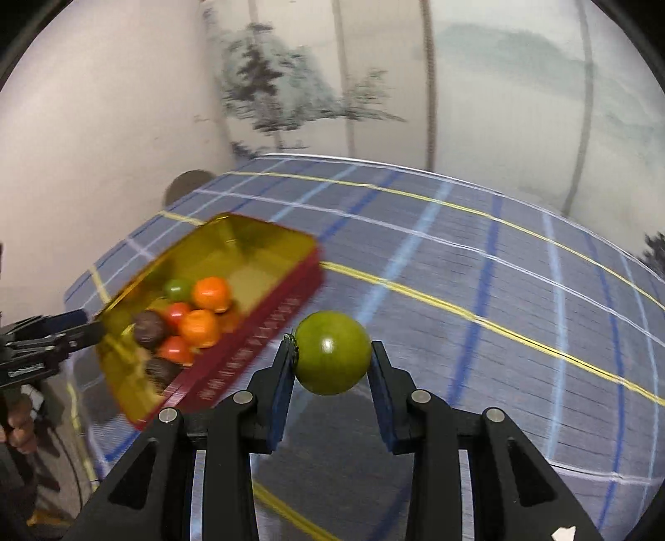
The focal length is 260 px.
Question: Checking: how far is the spot at pixel column 316, row 150 from my camera right now? Round it.
Answer: 48 inches

Question: i need the depth for the spot at pixel column 181, row 359
Round it.
Answer: 8 inches

Question: What's the distance to the spot at pixel column 210, row 82 from the camera position? Round it.
Answer: 48 inches

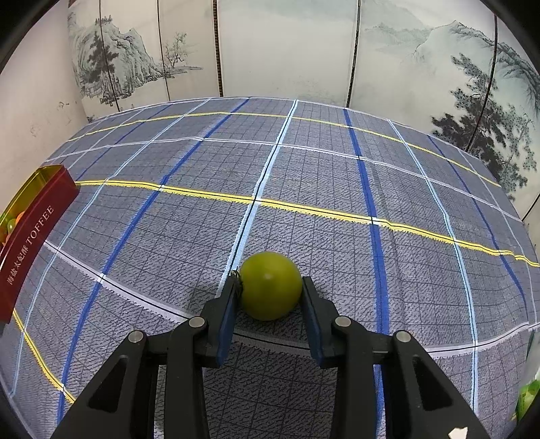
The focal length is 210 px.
Question: Checking: how far is the spot at pixel column 318, row 163 from my camera right now? Round it.
Answer: 9 inches

Question: i need the depth for the spot at pixel column 313, row 202
Round it.
Answer: 7 inches

Question: What's the distance to the spot at pixel column 282, row 346 from the camera position? Round it.
Answer: 4 inches

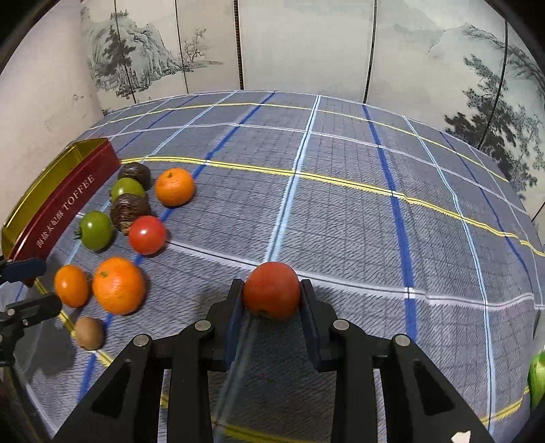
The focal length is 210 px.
Question: Checking: how far is the spot at pixel column 232, row 130 from my camera right now? Round it.
Answer: 11 inches

Question: i need the depth for the spot at pixel column 387, row 281
Round it.
Answer: 5 inches

Question: What's the distance to the spot at pixel column 212, row 139 from the camera position? Round it.
Answer: 10 inches

